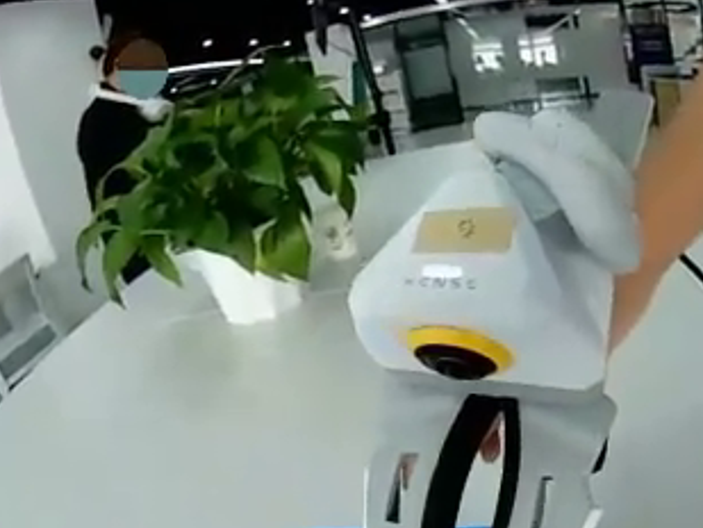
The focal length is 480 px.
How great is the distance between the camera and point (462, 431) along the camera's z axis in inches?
6.29

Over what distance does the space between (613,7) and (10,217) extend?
21.022 feet

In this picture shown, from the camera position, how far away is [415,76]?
5685mm

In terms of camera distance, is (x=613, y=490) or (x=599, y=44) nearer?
(x=613, y=490)

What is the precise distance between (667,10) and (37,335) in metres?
6.86

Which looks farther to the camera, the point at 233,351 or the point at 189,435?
the point at 233,351

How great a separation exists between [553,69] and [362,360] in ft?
19.54

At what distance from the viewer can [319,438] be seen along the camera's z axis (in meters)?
0.38

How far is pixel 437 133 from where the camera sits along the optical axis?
5594 millimetres

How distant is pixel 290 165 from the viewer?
54.7cm

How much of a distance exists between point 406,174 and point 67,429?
104.9 cm

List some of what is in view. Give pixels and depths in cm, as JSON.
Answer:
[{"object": "potted plant", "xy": [233, 190], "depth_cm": 52.5}]

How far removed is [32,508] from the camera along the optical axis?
38.7 cm

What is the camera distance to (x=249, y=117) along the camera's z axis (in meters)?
0.55

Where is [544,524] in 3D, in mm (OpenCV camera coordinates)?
(60, 81, 126)

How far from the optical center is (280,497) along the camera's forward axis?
0.33 metres

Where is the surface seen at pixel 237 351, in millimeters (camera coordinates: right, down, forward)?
(-143, 104, 581)

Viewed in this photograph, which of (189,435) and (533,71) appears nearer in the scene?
(189,435)
